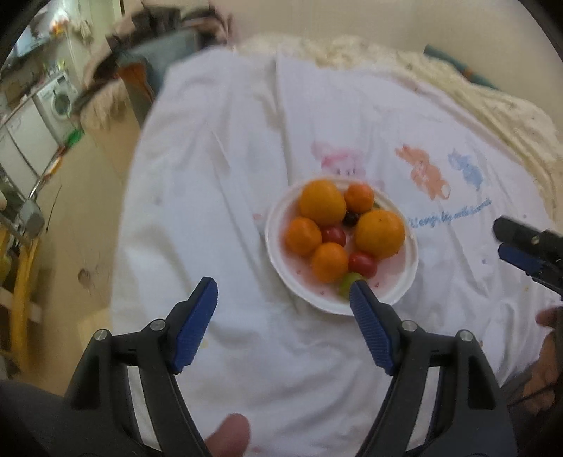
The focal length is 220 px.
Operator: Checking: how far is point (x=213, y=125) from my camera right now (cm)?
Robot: Its depth is about 36.3 cm.
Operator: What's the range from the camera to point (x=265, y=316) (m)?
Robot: 0.208 m or so.
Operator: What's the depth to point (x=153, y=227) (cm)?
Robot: It's roughly 22.8 cm from the lens.
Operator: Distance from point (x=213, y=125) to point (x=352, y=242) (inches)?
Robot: ~12.5 in
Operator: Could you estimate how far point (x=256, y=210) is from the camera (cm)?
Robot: 27.8 cm from the camera.
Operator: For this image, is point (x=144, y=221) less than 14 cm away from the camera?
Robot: no
